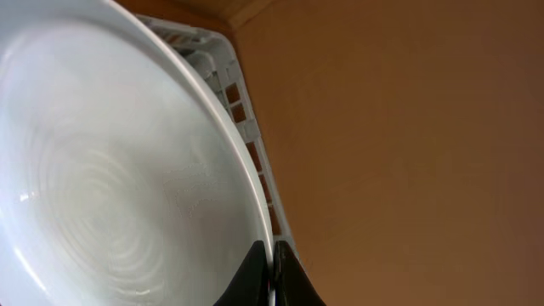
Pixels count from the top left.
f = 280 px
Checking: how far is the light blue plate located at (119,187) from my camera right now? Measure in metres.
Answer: roughly 0.140 m
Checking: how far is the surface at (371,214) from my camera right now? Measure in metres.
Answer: roughly 0.480 m
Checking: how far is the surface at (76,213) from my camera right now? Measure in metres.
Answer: roughly 0.148 m
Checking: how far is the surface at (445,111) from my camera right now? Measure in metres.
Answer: roughly 0.402 m
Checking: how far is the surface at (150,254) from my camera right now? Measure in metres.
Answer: roughly 0.141 m
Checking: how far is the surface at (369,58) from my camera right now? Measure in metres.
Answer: roughly 0.452 m
